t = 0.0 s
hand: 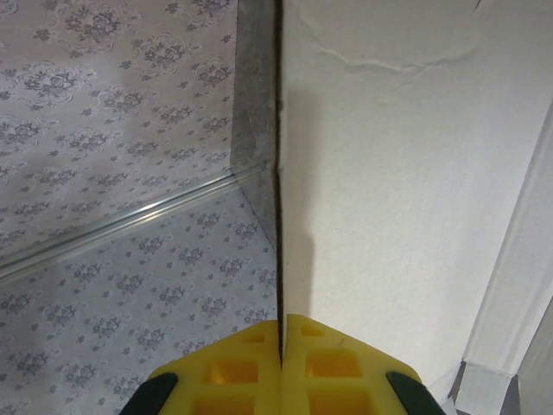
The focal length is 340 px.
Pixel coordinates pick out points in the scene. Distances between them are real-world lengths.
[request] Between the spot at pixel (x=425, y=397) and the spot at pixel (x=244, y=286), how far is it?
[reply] About 0.668 m apart.
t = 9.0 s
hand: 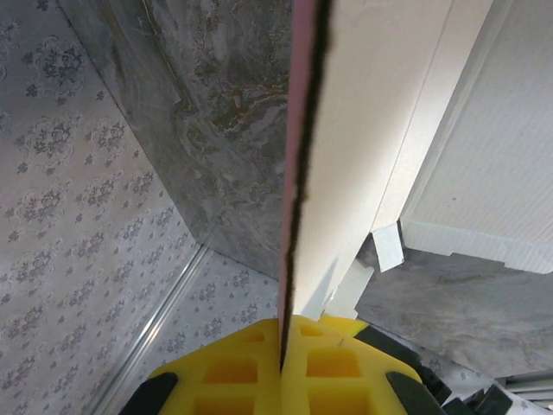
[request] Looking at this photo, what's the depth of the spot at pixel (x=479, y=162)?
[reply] It's 0.200 m away.
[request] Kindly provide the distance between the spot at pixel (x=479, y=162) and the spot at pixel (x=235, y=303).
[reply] Straight line: 0.686 m.
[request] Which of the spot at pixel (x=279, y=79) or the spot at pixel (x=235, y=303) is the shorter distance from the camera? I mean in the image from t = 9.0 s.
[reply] The nearer one is the spot at pixel (x=279, y=79).
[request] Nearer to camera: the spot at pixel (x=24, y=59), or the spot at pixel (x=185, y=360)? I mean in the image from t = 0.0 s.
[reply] Looks like the spot at pixel (x=185, y=360).
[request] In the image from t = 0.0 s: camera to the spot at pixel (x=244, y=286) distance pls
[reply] It's about 0.703 m away.
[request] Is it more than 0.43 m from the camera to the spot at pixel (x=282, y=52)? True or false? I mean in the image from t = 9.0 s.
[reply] False
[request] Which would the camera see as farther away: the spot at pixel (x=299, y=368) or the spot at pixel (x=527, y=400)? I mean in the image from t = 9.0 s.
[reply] I think the spot at pixel (x=527, y=400).
